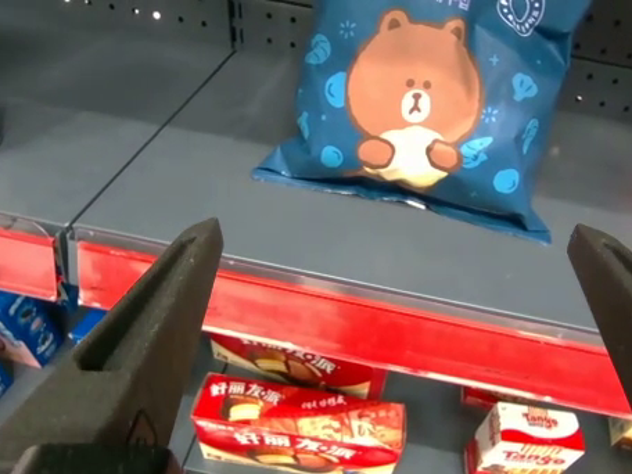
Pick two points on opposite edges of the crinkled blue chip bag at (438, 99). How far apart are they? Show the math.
True size ≈ 17.1 cm
Endpoints: (301, 76), (552, 118)
Size in the image = √((552 − 301)² + (118 − 76)²) = 254 px
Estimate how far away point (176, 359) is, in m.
0.090
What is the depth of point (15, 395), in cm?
57.7
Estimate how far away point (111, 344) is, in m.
0.079
